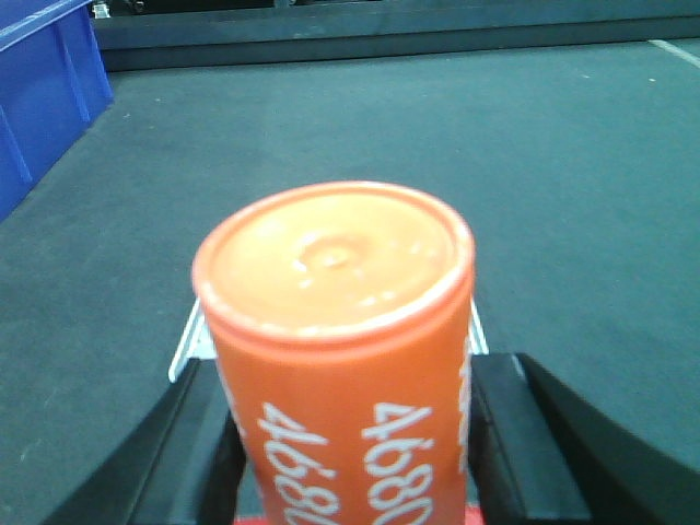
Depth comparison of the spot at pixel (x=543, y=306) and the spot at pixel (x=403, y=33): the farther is the spot at pixel (x=403, y=33).
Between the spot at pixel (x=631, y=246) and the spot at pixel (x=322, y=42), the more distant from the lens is the spot at pixel (x=322, y=42).
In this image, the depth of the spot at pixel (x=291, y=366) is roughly 70 millimeters.
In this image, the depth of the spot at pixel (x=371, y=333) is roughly 69 millimeters.
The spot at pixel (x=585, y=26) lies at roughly 1001 millimeters from the camera.
